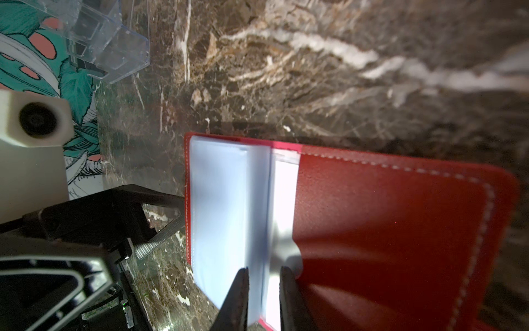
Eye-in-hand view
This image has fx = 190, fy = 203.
TCP approach offset of the upright sleeves at pixel (223,201) (centimetres): 2.2
TCP correction for the upright sleeves at pixel (223,201) (centimetres; positive means right and down): [-2.2, -2.8]
